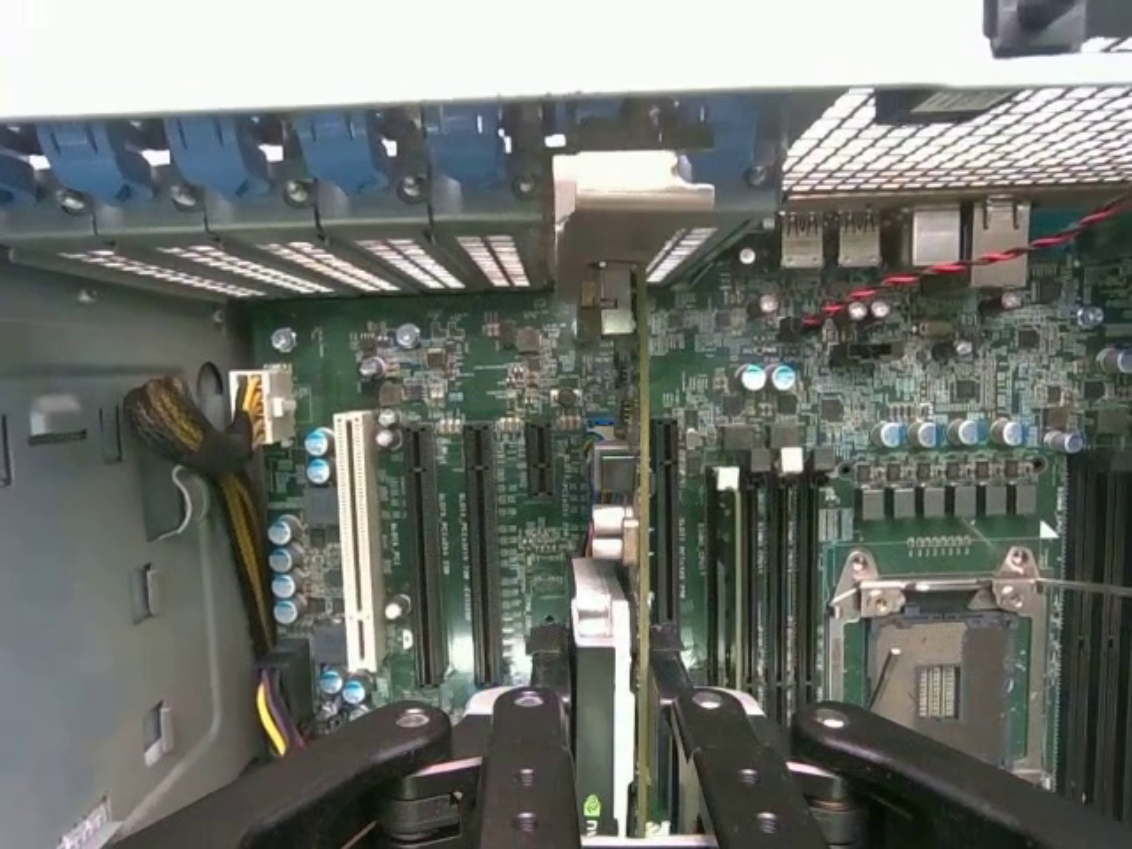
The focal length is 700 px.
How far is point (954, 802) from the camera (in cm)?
8.2
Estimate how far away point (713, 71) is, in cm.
8.2
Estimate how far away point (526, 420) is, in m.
0.23
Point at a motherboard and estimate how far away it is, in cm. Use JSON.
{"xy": [862, 496], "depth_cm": 23.2}
